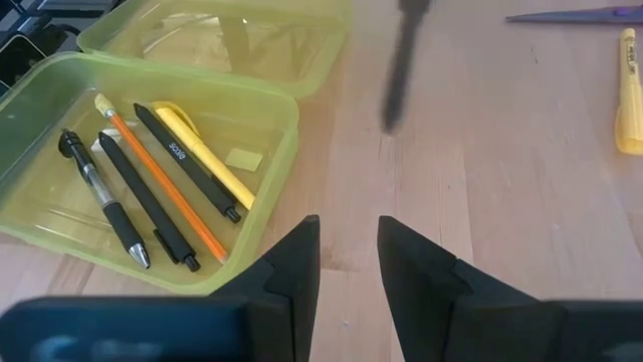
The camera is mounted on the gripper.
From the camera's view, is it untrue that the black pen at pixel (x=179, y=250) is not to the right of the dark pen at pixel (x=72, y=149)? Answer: Yes.
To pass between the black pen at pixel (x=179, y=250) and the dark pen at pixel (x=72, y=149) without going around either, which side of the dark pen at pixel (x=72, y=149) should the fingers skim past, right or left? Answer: Right.
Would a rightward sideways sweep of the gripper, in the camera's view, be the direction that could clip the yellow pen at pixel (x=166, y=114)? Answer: No.
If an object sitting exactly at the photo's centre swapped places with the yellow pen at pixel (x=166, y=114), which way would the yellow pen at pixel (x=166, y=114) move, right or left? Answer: Right.
